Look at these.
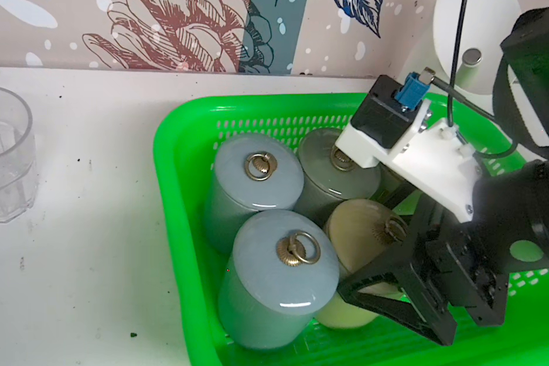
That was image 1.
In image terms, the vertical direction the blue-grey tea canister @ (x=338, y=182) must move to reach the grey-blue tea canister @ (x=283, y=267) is down.
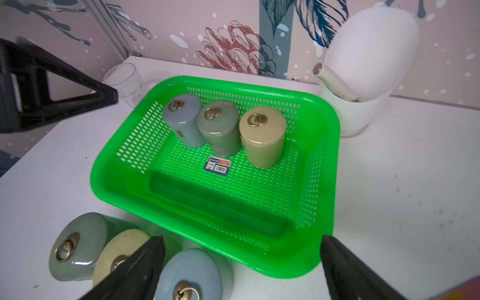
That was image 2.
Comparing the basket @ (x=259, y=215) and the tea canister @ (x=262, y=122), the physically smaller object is the tea canister.
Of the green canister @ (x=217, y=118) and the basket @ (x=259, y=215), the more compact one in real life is the green canister.
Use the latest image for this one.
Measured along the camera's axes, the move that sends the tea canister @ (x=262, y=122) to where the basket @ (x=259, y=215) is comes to 0.4 centimetres left, 15.3 centimetres down and 1.8 centimetres forward.
